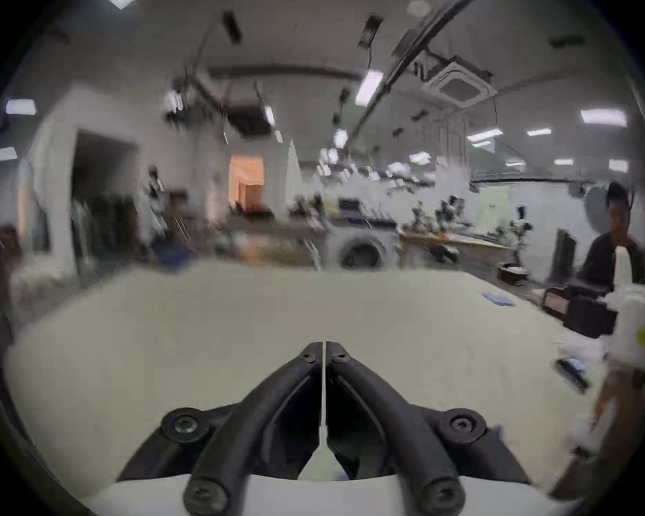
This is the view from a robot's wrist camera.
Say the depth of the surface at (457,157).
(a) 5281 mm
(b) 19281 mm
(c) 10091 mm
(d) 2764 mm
a
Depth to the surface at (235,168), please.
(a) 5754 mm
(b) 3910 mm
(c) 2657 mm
a
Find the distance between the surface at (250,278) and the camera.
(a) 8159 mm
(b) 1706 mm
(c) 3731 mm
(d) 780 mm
d
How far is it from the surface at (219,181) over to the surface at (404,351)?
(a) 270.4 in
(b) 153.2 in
a
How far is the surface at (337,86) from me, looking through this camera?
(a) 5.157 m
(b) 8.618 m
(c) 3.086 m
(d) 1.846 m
a
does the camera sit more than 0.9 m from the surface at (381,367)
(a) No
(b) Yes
a
